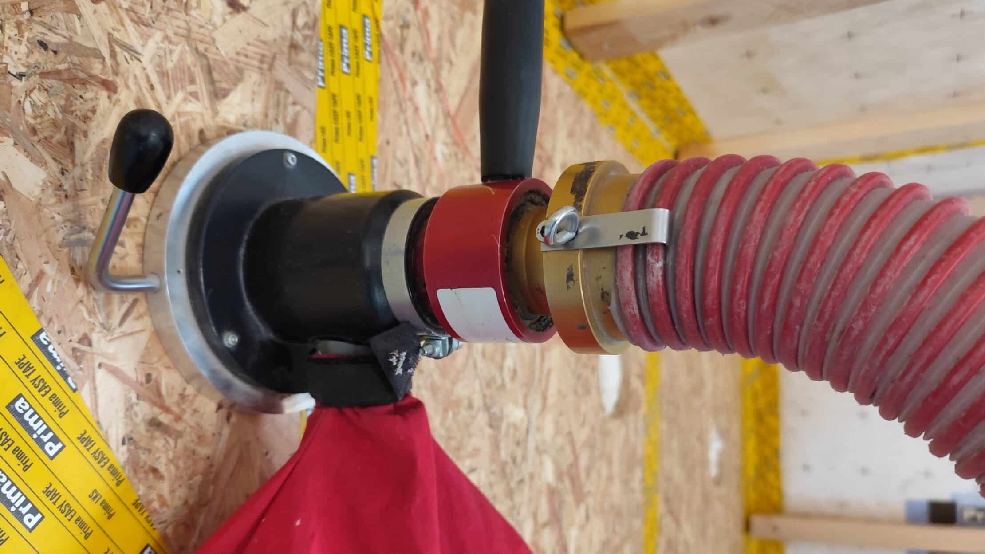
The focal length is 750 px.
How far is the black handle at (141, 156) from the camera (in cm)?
32.4
